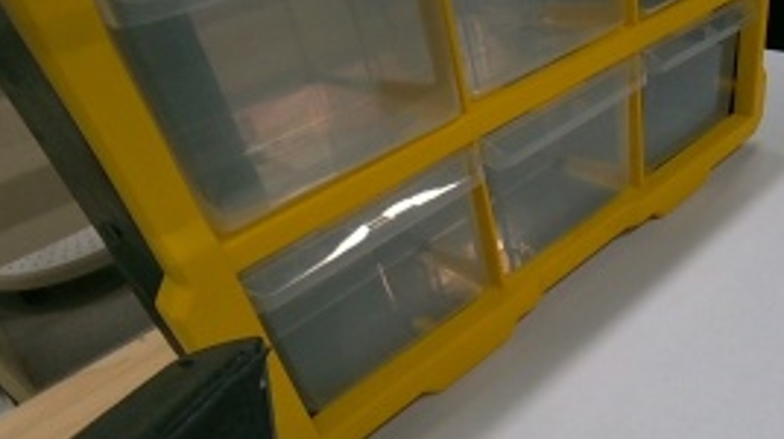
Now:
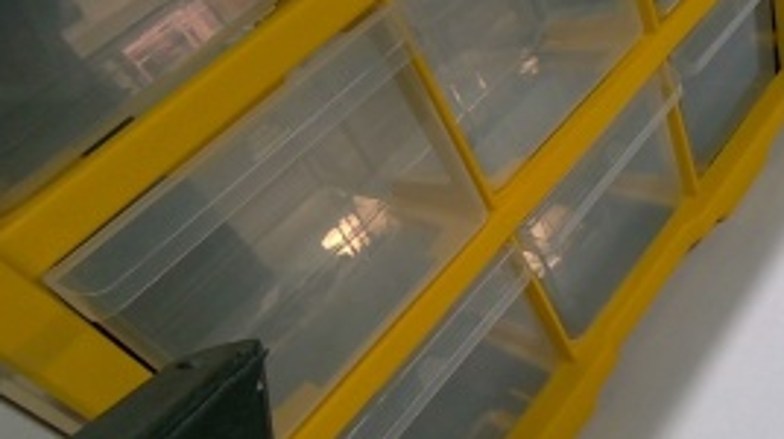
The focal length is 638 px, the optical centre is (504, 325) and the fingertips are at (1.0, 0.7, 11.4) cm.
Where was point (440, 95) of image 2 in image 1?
[448, 1]
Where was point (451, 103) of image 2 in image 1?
[456, 18]
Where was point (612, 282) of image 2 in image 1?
[552, 237]
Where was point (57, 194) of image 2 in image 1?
out of view
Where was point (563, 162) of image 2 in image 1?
[534, 97]
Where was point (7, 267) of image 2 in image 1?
out of view
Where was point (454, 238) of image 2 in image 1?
[425, 125]
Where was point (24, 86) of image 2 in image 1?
out of view
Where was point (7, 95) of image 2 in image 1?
out of view
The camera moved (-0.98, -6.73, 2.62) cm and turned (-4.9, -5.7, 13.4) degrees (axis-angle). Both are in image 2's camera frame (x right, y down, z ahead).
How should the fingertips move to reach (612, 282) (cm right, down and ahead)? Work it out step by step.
Match in image 1: (552, 237)
Lens distortion: small
Corrected for the turn = (552, 237) rotated by (4.9, 5.7, -13.4) degrees = (588, 163)
Parallax in y = 163 - 282 = -119 px
Pixels from centre = 163 - 325 = -162 px
Depth = (focal length · move down - pixels from centre · move ahead) / parallax = (638 · (-6.73) - (-162) · 2.62) / (-119) = (-4293.74 - (-424.44)) / (-119) = -3869.3 / (-119) = 32.5 cm
Right of the camera = (x - centre x) · depth / focal length = (612 - 504) · 32.5 / 638 = 5.5 cm
Down from the camera = (y - centre y) · depth / focal length = (282 - 325) · 32.5 / 638 = -2.2 cm
From the fingertips = (right, down, depth) - fingertips = (5.5, -2.2, 32.5) - (1.0, 0.7, 11.4) = (4.5, -2.9, 21.1) cm
Between the fingers? no
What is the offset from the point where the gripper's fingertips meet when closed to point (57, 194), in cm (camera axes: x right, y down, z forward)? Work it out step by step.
Match in image 1: out of view, so can't triangulate
Depth ≈ 14.0 cm
Right of the camera ≈ -10.0 cm
Down from the camera ≈ -2.9 cm
From the fingertips = (right, down, depth) - fingertips = (-10.0, -2.9, 14.0) - (1.0, 0.7, 11.4) = (-11.0, -3.6, 2.6) cm
Between the fingers? no
